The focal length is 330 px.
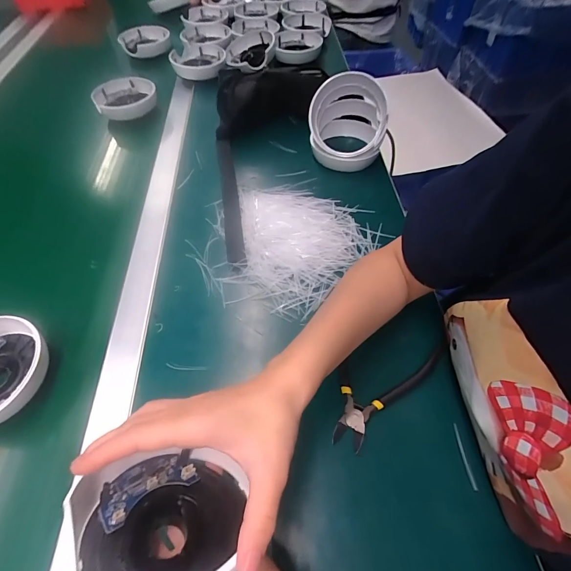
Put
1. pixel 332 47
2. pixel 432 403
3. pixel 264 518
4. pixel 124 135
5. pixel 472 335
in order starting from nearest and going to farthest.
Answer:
pixel 264 518 < pixel 472 335 < pixel 432 403 < pixel 124 135 < pixel 332 47

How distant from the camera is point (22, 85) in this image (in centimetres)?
104.6

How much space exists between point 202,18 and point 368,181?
2.350 feet

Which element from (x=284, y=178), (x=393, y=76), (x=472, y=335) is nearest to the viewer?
(x=472, y=335)

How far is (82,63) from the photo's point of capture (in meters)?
1.120

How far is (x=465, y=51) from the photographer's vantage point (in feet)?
5.185

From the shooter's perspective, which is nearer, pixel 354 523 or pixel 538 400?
pixel 538 400

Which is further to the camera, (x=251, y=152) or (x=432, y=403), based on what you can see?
(x=251, y=152)

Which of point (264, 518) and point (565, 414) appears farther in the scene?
point (565, 414)

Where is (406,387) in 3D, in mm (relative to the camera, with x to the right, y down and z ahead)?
(123, 104, 336)

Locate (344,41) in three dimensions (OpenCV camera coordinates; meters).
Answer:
(0.216, -0.894, 1.205)

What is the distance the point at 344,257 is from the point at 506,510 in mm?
297

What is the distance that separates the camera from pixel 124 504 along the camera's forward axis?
22.1 centimetres

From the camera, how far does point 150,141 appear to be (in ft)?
2.276

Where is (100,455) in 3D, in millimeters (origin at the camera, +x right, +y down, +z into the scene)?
(-107, 98, 190)

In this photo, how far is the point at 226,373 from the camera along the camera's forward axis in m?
0.359

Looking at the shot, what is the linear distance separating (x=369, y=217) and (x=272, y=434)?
1.207ft

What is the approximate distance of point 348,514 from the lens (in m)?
0.285

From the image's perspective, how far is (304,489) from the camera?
293 mm

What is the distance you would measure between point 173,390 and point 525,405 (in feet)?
1.012

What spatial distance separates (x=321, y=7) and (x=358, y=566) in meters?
1.117

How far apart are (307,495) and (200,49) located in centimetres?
86.8

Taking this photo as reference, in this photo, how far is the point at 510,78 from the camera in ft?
4.653
